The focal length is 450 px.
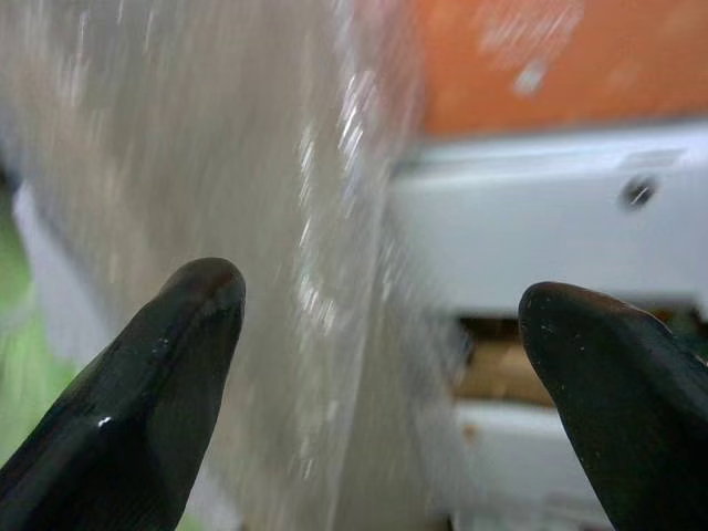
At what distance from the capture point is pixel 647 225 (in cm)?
34.4

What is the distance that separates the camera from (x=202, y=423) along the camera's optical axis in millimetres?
78

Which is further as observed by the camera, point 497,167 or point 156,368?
point 497,167

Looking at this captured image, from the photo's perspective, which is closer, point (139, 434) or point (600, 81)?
point (139, 434)

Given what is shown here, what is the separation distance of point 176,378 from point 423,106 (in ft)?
1.059

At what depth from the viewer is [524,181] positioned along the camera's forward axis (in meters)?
0.348

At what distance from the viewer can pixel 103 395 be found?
5.8cm

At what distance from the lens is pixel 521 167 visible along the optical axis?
13.80 inches

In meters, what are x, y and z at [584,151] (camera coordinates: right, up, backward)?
(0.174, 0.088, -0.341)

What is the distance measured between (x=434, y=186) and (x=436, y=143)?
36mm

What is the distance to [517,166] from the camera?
0.352 metres

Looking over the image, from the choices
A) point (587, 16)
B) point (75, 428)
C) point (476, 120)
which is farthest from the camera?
point (476, 120)

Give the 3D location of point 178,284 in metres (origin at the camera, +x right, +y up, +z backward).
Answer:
(-0.032, -0.003, -0.081)

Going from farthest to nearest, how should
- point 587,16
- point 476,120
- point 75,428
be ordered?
1. point 476,120
2. point 587,16
3. point 75,428

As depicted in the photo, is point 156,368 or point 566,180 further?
point 566,180

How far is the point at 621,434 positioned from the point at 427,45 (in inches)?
12.29

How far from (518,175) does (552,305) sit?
284 millimetres

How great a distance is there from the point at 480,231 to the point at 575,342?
0.994 feet

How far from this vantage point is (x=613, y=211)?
0.345 meters

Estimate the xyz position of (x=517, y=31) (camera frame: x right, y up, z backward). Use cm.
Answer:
(11.1, 16.1, -30.7)

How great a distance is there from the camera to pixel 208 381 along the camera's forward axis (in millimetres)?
80

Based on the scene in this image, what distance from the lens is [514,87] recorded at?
0.329m
